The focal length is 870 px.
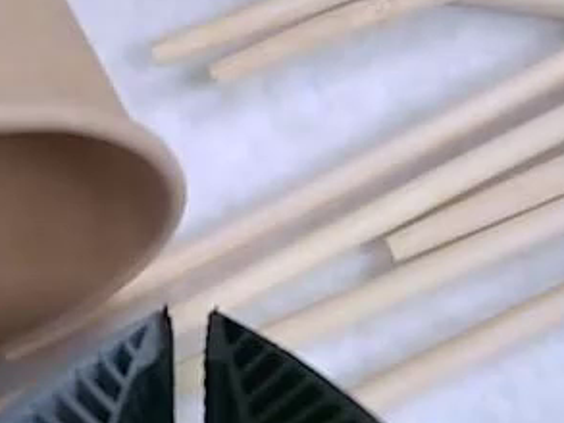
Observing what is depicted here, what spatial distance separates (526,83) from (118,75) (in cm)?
6.9

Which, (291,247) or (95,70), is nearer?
(95,70)

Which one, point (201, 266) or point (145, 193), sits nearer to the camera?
point (145, 193)

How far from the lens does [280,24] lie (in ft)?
0.489

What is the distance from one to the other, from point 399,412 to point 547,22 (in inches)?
2.70

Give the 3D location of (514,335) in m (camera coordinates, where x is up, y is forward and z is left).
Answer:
(-0.019, 0.140, -0.036)

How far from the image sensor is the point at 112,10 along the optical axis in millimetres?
151

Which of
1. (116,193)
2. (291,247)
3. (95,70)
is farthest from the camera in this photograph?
(291,247)

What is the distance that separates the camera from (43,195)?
13.2 centimetres

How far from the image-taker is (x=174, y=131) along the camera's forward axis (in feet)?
0.484

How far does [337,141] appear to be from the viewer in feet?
0.478

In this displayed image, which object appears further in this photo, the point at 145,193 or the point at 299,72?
the point at 299,72

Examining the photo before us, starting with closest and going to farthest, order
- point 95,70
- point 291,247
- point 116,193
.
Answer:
point 95,70 < point 116,193 < point 291,247

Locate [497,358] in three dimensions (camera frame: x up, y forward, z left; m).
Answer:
(-0.023, 0.140, -0.034)

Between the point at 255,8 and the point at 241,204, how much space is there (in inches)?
1.33

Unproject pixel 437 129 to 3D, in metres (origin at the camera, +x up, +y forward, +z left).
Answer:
(0.013, 0.144, -0.026)

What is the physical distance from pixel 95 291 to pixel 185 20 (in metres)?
0.052

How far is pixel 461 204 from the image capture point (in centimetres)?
14.3

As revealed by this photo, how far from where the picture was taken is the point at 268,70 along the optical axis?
150mm

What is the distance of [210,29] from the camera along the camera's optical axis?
14.8 cm

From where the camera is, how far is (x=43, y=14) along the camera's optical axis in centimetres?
9.2

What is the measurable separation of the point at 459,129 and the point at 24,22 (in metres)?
0.079
